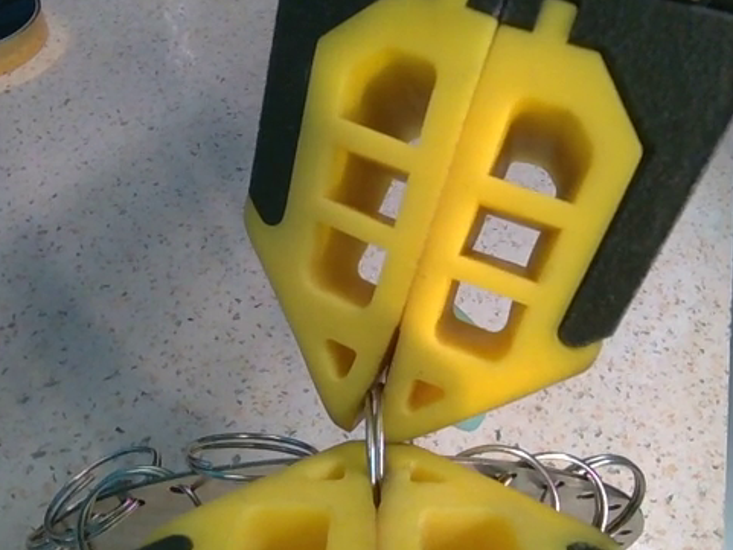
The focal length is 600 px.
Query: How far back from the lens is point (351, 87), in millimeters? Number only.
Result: 74
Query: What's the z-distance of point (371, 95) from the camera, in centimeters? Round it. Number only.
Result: 8
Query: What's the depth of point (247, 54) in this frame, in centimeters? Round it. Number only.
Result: 45
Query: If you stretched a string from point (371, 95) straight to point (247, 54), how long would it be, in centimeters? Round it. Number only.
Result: 41
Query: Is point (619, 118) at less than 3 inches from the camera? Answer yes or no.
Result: Yes
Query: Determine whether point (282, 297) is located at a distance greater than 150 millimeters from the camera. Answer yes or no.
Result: No
